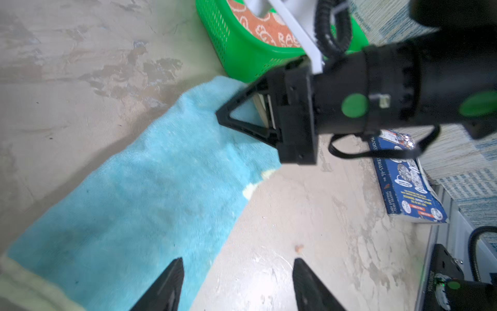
If the gripper wants to steer clear of the cloth at (156, 209), which way should it move laterally?
Answer: Right.
Is the green basket at (247, 56) situated farther than 60 cm from the tips of the gripper's fingers, straight-line?
Answer: No.
Given the cloth at (156, 209), is the green basket at (247, 56) down or up from it in the picture?
Answer: Up.
